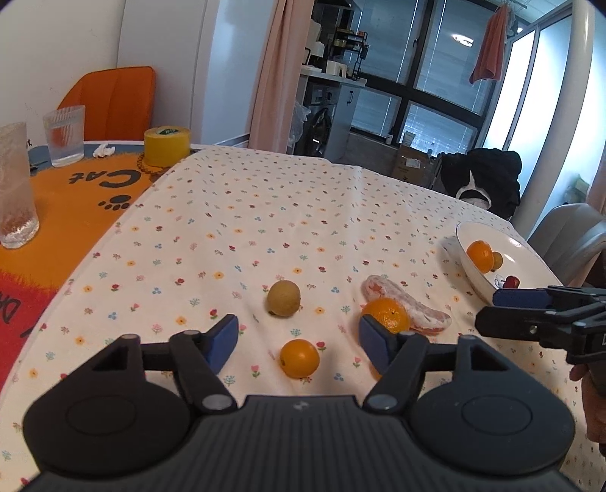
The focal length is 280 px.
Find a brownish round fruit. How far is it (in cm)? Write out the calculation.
Position in the image: (283, 298)
Edge pixels: (282, 317), (284, 280)
Size in the image = √((284 - 282)² + (317 - 280)²) = 37 px
Real size ≈ 2.8 cm
Distance from the camera = focal length · real size / size in the image = 280 · 2.8 / 37 = 21.2 cm
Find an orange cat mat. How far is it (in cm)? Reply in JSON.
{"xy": [76, 197], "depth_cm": 28.4}
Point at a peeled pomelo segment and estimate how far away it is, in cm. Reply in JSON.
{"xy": [413, 310], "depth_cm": 21.6}
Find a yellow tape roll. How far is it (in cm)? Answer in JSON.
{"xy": [167, 146], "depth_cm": 37.8}
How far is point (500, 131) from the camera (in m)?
1.616
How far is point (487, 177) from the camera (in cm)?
103.6
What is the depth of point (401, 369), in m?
0.073
